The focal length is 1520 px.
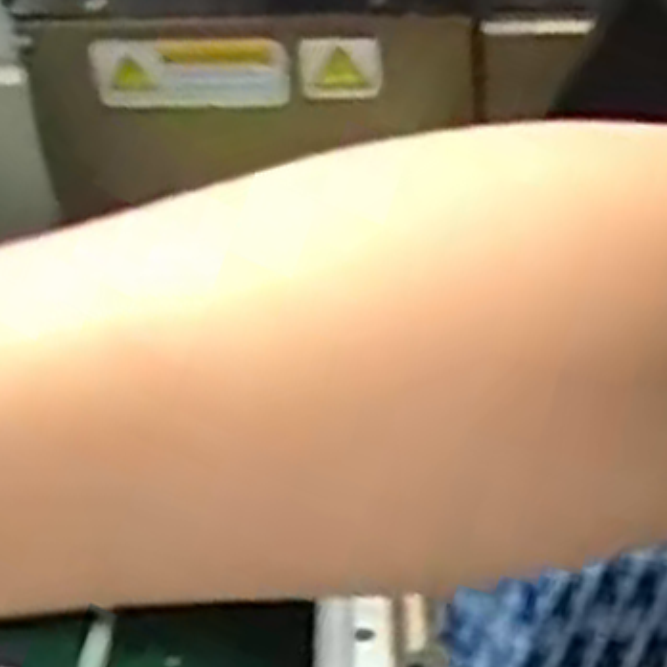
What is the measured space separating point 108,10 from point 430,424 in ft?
1.895

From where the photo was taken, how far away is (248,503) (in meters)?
0.256

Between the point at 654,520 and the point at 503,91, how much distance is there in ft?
1.645

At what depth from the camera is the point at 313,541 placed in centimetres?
26.6

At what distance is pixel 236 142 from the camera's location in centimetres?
82.2

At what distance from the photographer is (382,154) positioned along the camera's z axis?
27.3 cm

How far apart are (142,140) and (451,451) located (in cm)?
59.9

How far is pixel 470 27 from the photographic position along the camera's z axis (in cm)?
72.0

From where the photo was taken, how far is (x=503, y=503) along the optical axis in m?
0.271

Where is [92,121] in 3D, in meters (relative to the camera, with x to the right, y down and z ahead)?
(-0.132, -0.117, 0.829)

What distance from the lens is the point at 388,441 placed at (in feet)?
0.838

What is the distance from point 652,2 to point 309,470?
487mm

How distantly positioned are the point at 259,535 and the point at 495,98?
531 millimetres

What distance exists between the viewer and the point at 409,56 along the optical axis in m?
0.750

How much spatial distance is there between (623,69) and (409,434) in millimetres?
526

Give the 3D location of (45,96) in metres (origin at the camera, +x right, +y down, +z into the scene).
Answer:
(-0.159, -0.130, 0.826)

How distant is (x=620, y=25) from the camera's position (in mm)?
705

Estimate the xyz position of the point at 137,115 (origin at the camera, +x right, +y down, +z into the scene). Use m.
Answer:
(-0.106, -0.118, 0.815)
